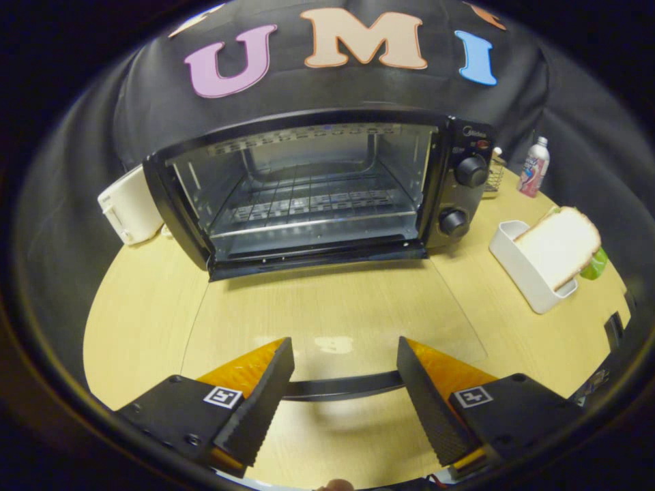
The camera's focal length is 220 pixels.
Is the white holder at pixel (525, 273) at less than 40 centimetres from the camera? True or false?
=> true
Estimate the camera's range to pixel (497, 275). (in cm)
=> about 23 centimetres
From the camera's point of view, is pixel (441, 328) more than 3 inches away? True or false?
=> true
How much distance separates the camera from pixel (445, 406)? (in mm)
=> about 54 millimetres
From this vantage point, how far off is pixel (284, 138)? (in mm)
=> about 158 millimetres
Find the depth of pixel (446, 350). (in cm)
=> about 18 centimetres
